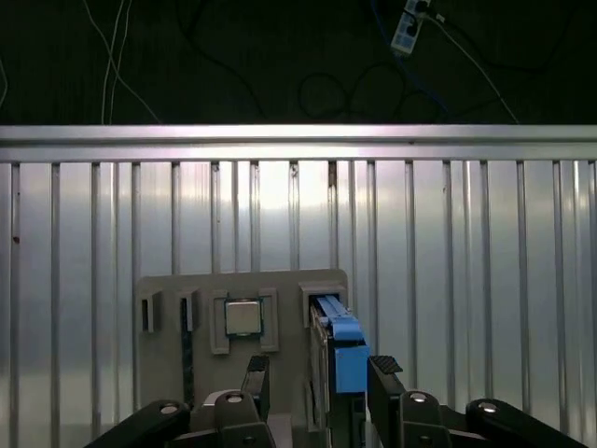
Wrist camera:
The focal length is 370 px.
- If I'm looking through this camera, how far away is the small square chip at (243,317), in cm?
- about 35.2 centimetres
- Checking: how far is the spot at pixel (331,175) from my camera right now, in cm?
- about 38.5 centimetres
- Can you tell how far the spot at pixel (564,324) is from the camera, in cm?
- about 38.6 centimetres
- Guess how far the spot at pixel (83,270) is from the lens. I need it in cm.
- about 36.9 centimetres
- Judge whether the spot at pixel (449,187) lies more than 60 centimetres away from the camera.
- no
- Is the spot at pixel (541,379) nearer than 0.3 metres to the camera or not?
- no
